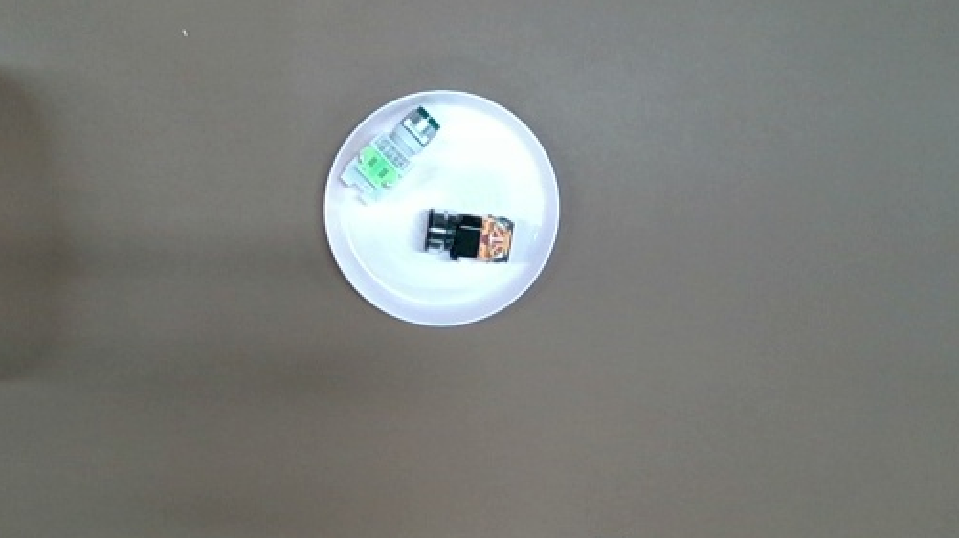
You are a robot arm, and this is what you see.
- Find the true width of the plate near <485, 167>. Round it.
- 0.18 m
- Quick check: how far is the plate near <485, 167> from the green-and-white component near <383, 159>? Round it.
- 0.08 m
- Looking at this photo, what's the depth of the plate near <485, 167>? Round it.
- 0.59 m
